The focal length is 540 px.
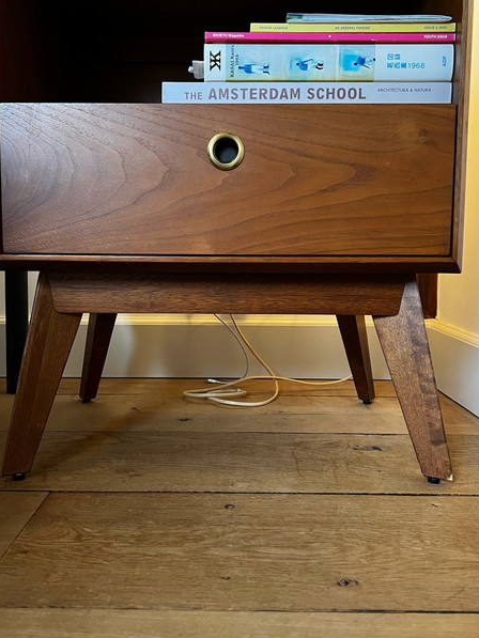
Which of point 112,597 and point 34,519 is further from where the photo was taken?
point 34,519

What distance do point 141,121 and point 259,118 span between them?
5.0 inches

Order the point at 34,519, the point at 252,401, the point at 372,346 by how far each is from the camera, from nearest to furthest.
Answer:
the point at 34,519
the point at 252,401
the point at 372,346

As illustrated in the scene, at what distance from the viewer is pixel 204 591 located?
43cm

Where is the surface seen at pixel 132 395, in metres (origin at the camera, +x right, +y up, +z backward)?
(-0.21, -0.15, -1.04)

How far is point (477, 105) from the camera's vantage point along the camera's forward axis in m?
0.95

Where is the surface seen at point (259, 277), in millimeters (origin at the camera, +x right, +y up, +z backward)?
(23, 50, -639)

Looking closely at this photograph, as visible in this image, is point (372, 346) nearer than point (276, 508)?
No

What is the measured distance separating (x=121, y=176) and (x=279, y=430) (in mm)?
458

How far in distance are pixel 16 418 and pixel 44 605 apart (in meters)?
0.27

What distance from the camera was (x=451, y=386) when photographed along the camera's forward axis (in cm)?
103

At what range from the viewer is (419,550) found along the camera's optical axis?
0.50 metres

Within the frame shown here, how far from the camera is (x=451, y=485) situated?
64 cm

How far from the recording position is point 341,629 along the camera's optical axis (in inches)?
15.5

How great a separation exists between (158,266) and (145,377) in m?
0.63

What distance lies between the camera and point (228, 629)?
0.39m

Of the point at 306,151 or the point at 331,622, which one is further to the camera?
the point at 306,151

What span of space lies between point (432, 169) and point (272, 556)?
43cm

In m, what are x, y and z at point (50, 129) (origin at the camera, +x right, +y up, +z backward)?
(-0.21, 0.21, -0.57)

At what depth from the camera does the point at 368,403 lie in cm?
100

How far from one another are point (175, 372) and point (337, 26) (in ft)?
2.58

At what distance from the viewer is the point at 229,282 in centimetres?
64

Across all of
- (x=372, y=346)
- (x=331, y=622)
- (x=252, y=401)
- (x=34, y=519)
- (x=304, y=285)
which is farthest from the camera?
(x=372, y=346)
